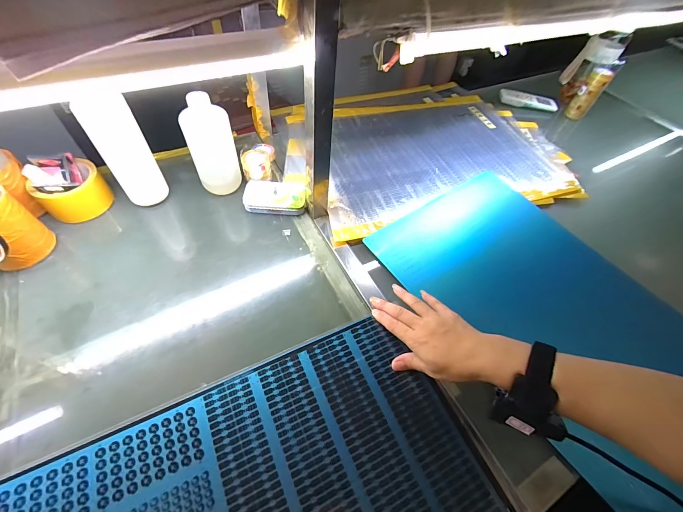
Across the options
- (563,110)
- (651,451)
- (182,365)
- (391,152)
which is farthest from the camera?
(563,110)

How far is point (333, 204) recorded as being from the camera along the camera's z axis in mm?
568

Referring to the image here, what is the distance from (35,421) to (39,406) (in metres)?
0.016

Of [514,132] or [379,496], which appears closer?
[379,496]

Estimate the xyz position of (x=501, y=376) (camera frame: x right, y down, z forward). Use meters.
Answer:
(0.164, 0.123, 0.314)

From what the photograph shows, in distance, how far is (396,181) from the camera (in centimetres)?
61.4

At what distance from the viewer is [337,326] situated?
44.1 centimetres

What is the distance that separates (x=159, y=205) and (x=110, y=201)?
3.01 inches

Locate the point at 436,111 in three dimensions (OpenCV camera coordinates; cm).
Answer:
(24.6, -37.5, 79.2)

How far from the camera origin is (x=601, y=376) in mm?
259

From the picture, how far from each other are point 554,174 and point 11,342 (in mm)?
962

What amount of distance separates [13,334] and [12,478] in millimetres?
175

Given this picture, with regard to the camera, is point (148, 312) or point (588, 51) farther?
point (588, 51)

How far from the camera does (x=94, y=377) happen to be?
377 mm

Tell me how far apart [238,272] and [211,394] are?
180 mm

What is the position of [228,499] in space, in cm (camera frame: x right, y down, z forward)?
(-11.8, 25.5, 31.8)

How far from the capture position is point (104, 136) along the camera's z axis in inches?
17.40

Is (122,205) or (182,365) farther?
(122,205)

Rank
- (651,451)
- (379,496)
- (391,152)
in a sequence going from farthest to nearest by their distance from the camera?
(391,152)
(379,496)
(651,451)

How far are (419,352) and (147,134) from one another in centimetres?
52.1

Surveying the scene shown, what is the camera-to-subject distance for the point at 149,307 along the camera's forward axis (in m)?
0.432

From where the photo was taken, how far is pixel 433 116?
77.4 cm

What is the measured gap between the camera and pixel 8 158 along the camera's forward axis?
1.474 feet
